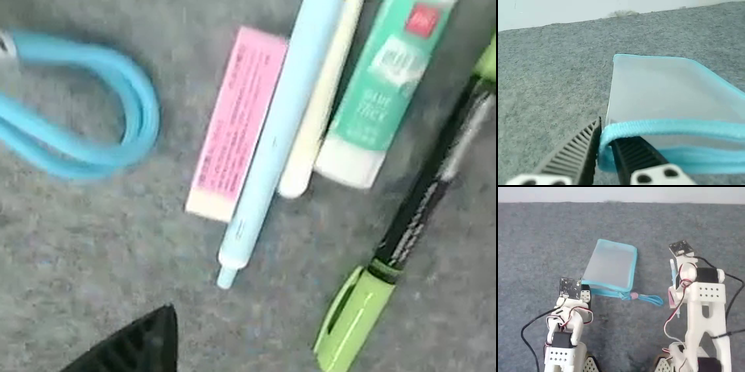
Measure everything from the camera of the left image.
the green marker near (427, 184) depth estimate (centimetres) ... 20.0
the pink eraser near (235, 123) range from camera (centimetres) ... 18.7
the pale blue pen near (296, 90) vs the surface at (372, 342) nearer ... pale blue pen near (296, 90)
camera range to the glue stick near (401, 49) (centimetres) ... 18.2
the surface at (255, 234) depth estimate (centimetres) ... 19.9
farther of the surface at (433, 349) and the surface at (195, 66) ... surface at (433, 349)
